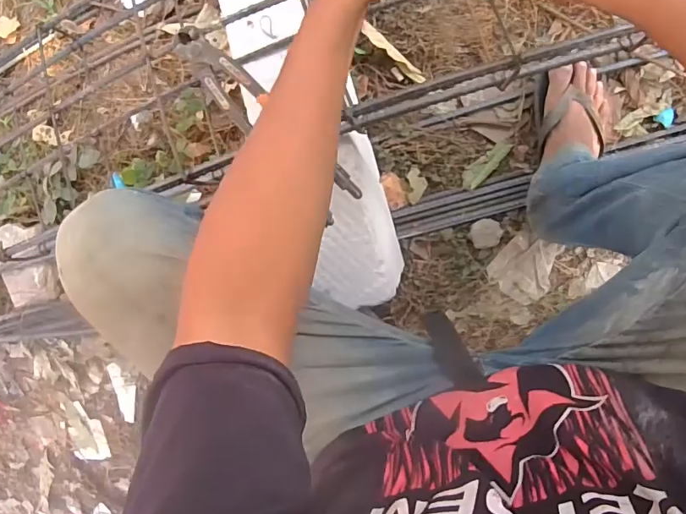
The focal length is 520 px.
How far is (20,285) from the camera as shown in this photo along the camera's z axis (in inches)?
33.69

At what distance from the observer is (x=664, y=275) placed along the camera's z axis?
0.330 m

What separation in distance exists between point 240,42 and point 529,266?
1.616 feet

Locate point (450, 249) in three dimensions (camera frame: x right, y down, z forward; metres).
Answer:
(0.152, -0.010, 0.728)

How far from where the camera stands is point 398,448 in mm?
332

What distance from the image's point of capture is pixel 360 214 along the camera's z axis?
53.4 cm

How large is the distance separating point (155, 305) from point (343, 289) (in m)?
0.228

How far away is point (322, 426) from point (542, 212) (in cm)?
38.6

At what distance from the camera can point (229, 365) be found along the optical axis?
0.965 ft

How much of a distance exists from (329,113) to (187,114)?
18.53 inches

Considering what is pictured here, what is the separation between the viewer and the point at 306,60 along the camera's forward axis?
0.335 metres

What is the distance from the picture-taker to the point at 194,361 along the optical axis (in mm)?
292

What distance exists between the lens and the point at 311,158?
0.337 m

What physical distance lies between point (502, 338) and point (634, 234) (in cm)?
34.7

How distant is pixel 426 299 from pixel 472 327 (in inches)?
3.15

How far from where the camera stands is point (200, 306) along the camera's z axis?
31.6 cm

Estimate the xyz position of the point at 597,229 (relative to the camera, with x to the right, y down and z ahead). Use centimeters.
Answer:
(26.4, -2.7, 49.6)

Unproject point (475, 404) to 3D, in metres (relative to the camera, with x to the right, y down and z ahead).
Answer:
(0.098, 0.112, 0.372)
